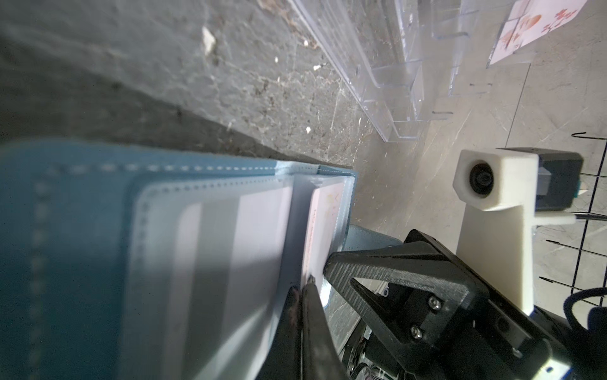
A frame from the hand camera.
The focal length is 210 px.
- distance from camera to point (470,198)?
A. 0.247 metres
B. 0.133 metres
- B
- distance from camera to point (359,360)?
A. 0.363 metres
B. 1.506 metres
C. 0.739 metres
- A
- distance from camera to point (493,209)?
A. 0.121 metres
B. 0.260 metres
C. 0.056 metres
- A
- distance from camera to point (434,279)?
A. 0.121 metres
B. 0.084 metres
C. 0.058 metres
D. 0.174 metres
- A
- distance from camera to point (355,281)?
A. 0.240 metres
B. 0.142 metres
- B
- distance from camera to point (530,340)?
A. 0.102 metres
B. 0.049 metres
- A
